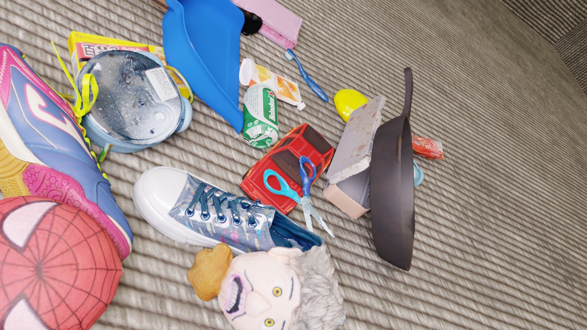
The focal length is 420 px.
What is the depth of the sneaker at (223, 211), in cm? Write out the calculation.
Opposite edges: (142, 173), (320, 245)
Real size across the line of sight ~ 22.4 cm
Size in the image = sqrt((320 - 142)**2 + (245 - 173)**2) = 192 px
Depth = focal length * real size / size in the image = 420 * 22.4 / 192 = 49.0 cm
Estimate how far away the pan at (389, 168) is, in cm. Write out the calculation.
Opposite edges: (404, 69), (407, 271)
Real size across the line of sight ~ 31.6 cm
Size in the image = sqrt((407 - 404)**2 + (271 - 69)**2) = 202 px
Depth = focal length * real size / size in the image = 420 * 31.6 / 202 = 65.7 cm
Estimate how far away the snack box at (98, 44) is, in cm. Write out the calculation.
Opposite edges: (69, 53), (185, 78)
Real size across the line of sight ~ 16.1 cm
Size in the image = sqrt((185 - 69)**2 + (78 - 53)**2) = 119 px
Depth = focal length * real size / size in the image = 420 * 16.1 / 119 = 56.8 cm
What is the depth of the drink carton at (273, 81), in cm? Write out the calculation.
Opposite edges: (239, 71), (305, 104)
Real size across the line of sight ~ 12.9 cm
Size in the image = sqrt((305 - 239)**2 + (104 - 71)**2) = 74 px
Depth = focal length * real size / size in the image = 420 * 12.9 / 74 = 73.2 cm
